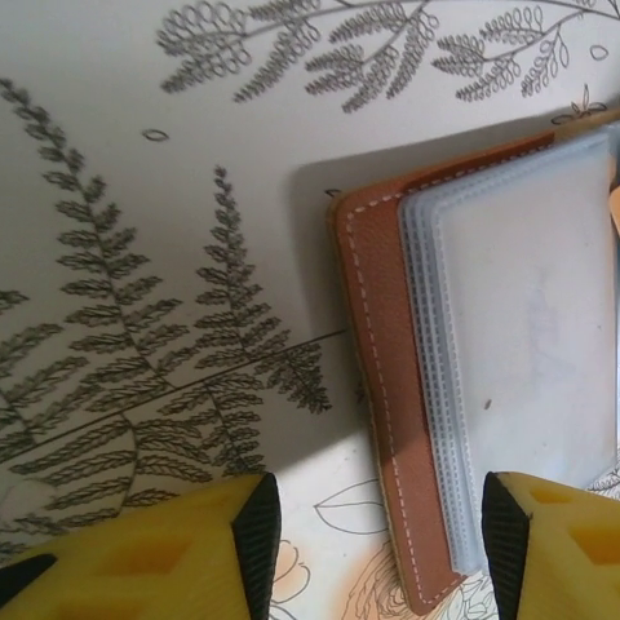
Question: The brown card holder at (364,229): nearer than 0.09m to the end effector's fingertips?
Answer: Yes

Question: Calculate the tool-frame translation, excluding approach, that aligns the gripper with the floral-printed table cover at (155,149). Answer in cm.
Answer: left 3.3, up 6.1

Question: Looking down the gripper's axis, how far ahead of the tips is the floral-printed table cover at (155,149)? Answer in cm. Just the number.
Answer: 0.6

